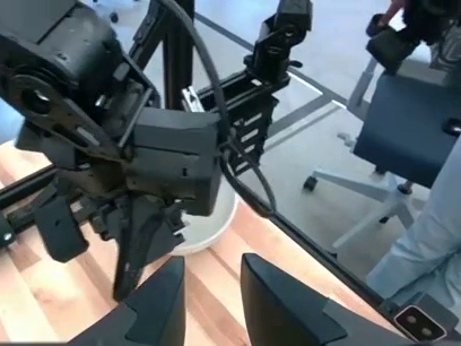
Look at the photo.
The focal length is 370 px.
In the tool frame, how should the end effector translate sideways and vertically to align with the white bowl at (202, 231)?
2.1 cm to the right; 13.9 cm down
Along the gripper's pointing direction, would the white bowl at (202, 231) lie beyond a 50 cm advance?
no
